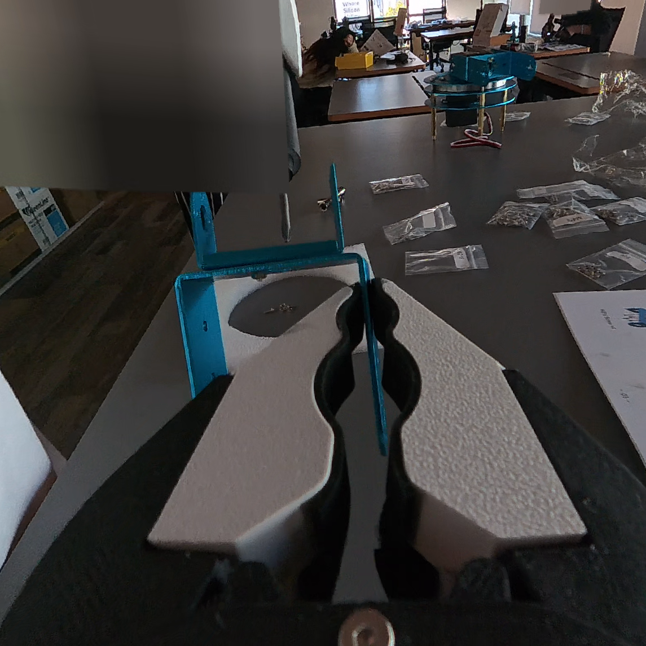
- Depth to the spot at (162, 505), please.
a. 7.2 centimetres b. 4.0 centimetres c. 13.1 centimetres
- a.
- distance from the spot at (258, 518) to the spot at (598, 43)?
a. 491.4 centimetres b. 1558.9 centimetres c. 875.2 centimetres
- a.
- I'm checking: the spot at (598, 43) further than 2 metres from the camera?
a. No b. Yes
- b.
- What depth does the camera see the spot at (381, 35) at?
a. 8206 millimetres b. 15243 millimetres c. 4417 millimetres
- c.
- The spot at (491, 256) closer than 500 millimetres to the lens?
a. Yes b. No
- a.
